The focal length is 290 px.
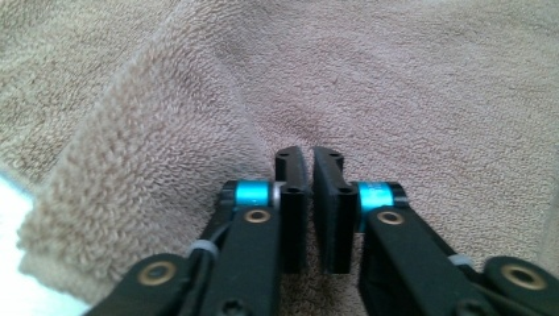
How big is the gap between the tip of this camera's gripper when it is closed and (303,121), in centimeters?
3.0

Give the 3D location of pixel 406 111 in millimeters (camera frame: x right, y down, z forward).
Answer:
(63, -23, 141)

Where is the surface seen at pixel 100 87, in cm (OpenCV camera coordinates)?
(-8.9, -3.5, 14.1)

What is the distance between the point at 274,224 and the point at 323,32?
5.48 inches

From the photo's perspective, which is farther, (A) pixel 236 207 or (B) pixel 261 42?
(B) pixel 261 42

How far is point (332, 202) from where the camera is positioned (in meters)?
0.078

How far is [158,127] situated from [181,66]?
0.031 metres

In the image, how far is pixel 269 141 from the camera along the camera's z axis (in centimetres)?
12.4

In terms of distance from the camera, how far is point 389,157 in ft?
0.407

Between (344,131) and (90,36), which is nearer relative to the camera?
(344,131)

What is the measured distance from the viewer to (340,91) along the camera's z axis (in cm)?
14.6

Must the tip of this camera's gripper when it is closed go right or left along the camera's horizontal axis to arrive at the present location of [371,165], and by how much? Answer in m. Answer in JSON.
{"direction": "right", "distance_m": 0.029}

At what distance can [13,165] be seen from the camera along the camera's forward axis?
0.120 m

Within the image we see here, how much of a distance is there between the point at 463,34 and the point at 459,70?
27 millimetres

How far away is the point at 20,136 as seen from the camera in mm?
128

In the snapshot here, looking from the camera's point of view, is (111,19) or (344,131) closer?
(344,131)

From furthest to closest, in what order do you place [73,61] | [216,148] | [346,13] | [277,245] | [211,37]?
[346,13] → [73,61] → [211,37] → [216,148] → [277,245]

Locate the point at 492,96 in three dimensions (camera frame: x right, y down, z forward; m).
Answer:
(0.115, -0.033, 0.154)

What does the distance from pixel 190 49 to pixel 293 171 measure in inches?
2.85

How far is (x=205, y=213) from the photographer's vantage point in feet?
0.317

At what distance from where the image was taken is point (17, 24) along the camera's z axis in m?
0.166

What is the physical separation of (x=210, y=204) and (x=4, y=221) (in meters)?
0.082

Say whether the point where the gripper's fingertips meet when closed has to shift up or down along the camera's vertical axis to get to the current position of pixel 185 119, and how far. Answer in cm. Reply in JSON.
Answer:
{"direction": "up", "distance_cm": 2.2}

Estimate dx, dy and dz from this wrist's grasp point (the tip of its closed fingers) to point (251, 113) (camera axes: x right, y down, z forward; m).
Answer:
(-0.023, -0.028, 0.018)

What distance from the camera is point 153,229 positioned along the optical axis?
0.088 m

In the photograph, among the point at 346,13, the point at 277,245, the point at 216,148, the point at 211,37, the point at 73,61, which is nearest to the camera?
the point at 277,245

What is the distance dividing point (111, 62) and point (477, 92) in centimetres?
19.8
